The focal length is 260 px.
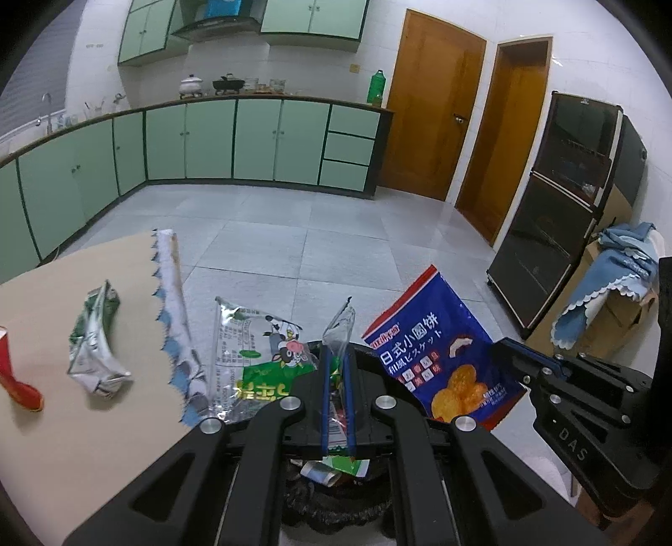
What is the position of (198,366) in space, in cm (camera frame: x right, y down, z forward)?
(-10.9, 6.3, 17.6)

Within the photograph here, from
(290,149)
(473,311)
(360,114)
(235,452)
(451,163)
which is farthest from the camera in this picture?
(451,163)

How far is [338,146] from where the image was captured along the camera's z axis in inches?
66.97

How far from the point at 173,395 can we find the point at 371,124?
1938 millimetres

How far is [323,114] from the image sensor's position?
153.5 centimetres

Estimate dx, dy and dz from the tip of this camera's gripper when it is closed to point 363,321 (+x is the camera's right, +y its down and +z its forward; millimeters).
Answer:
(100, 97, 808)

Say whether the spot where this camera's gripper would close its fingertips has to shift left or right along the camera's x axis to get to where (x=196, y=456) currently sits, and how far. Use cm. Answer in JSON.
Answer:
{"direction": "left", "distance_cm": 3.8}

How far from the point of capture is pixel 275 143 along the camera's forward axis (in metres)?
1.669

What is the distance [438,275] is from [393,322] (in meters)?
0.053

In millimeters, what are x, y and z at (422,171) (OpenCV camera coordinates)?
(848, -1129, 2264)

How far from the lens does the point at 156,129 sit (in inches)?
57.02

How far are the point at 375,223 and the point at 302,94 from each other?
1.398m

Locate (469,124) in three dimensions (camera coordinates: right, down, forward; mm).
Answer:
(1293, -1569, 1885)

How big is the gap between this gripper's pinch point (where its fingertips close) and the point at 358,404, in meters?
0.050

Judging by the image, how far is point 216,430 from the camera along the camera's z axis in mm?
63

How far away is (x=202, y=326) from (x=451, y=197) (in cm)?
251.2

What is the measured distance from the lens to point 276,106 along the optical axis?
1483 millimetres

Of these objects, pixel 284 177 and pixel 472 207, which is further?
pixel 472 207

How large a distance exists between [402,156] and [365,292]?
68.80 inches

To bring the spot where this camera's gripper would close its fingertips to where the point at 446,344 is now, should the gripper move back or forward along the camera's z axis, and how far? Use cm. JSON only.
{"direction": "forward", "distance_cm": 4.2}

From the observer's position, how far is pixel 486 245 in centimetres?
180.5

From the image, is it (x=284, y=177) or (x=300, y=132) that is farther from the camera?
(x=284, y=177)

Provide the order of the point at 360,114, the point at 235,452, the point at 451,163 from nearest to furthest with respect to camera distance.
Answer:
the point at 235,452
the point at 360,114
the point at 451,163

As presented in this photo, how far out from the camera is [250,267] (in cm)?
108.1

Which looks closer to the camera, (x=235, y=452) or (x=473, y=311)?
(x=235, y=452)

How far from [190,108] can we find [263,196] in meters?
1.000

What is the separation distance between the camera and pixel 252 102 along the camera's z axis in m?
1.447
